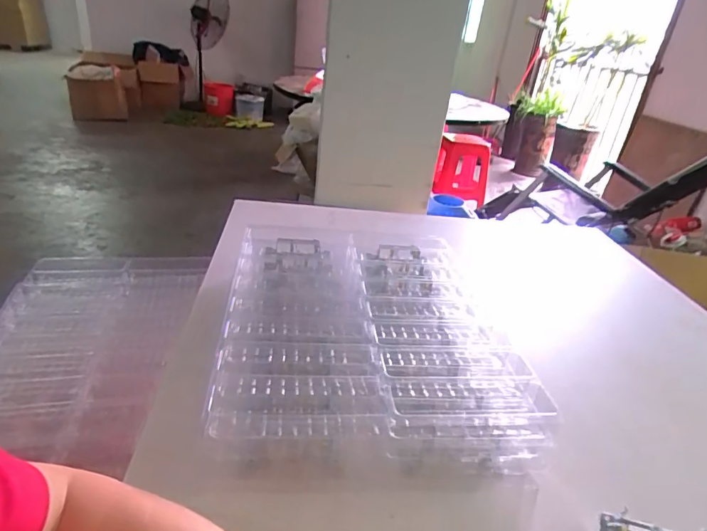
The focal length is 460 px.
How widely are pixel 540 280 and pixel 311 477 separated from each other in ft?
2.791

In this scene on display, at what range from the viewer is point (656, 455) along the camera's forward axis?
55.8 centimetres

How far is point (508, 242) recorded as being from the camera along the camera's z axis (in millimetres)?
1164

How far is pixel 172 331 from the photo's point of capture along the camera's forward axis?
2.537 feet

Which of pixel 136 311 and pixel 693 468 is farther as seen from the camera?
pixel 136 311

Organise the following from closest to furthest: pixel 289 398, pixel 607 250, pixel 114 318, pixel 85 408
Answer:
1. pixel 289 398
2. pixel 85 408
3. pixel 114 318
4. pixel 607 250

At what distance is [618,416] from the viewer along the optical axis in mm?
593

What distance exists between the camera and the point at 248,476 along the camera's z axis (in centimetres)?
43.8

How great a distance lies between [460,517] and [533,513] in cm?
7.8

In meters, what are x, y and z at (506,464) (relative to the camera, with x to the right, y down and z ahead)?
(0.161, 0.210, 0.486)

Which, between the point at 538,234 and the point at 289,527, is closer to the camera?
the point at 289,527

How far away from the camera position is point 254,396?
0.465 m

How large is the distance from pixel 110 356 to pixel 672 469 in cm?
78.7

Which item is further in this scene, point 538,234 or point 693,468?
point 538,234

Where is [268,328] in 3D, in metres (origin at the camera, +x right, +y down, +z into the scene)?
(-0.105, 0.078, 0.568)

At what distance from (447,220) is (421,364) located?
673 millimetres

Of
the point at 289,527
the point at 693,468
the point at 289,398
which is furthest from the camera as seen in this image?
the point at 693,468

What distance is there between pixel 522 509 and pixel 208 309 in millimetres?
550

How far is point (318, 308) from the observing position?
24.39 inches

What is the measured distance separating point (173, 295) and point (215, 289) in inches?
6.24

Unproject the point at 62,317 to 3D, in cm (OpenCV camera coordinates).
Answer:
(-51.2, 9.1, 80.9)

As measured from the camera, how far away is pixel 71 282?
897 mm

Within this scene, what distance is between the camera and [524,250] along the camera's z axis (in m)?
1.156
